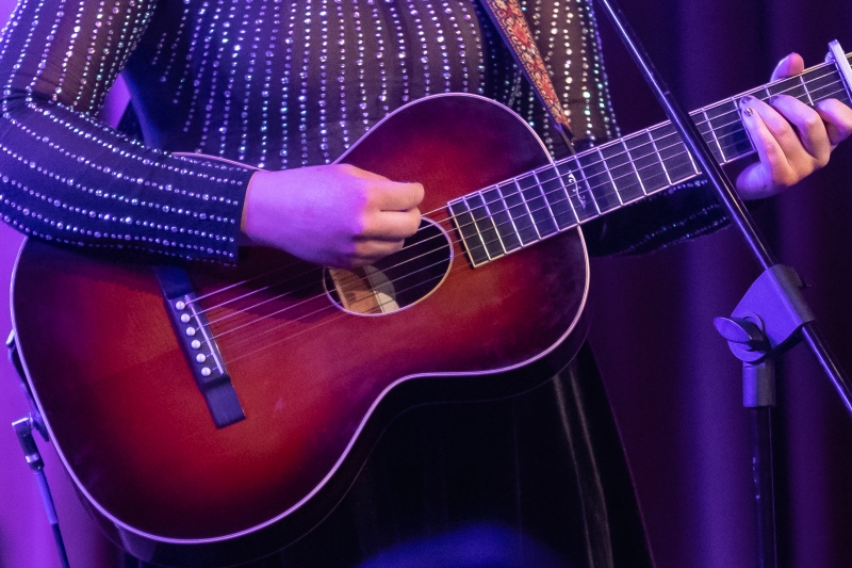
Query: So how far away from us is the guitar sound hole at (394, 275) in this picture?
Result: 1.059 meters.
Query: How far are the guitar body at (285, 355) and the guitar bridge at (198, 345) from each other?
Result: 0.071 meters.
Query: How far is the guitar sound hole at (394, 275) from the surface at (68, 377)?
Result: 0.282 meters.
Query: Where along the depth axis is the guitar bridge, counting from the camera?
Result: 1.003 meters.
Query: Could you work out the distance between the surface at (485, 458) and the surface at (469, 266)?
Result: 0.165 meters.
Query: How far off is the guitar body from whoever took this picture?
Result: 1.016 meters.
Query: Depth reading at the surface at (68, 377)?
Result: 0.974 meters.
